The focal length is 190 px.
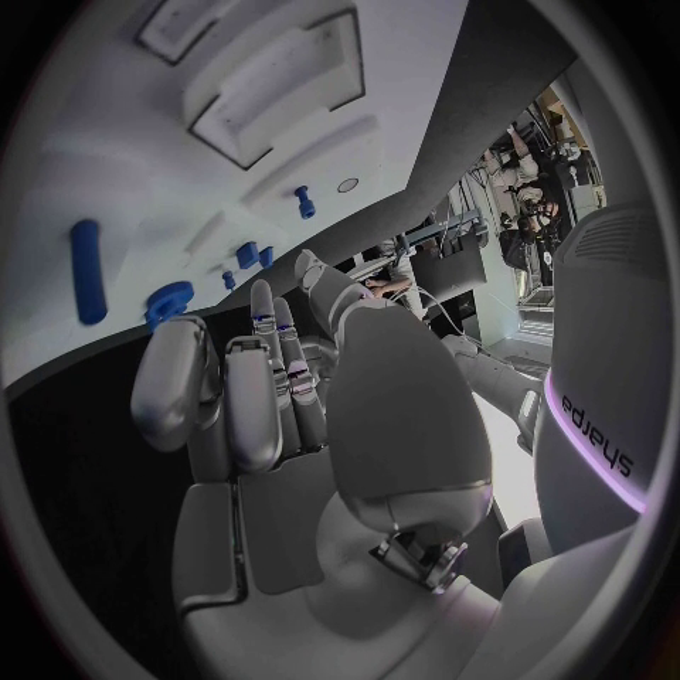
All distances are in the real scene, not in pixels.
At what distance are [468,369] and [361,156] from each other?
462 millimetres

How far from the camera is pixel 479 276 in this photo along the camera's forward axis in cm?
115.8

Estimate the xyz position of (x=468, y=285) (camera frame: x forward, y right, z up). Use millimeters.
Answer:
(1193, 1002, 326)

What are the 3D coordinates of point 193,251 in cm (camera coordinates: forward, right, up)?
(14.3, -13.3, 6.7)

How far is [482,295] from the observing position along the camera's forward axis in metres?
2.161

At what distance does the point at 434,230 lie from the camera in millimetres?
1098

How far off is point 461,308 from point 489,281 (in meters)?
0.550

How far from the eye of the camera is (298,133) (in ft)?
0.294

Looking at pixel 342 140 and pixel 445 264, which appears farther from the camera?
pixel 445 264

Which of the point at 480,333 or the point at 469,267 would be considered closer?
the point at 469,267

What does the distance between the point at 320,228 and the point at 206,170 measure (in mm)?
200

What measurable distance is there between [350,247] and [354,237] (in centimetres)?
7.9

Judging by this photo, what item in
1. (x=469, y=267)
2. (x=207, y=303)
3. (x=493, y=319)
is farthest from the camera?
(x=493, y=319)

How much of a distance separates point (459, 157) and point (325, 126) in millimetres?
229

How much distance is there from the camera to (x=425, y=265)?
1.268 metres

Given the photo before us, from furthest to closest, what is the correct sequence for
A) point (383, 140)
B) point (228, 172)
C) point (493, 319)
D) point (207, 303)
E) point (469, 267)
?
point (493, 319), point (469, 267), point (207, 303), point (383, 140), point (228, 172)

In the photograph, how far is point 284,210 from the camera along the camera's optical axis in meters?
0.165

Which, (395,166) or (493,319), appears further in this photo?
(493,319)

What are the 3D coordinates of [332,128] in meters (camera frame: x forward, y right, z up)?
(0.095, -0.001, 0.111)

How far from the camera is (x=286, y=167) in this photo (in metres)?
0.113

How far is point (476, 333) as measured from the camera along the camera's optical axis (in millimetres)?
2307

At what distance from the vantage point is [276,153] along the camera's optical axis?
9.7cm

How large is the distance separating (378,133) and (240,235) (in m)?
0.146
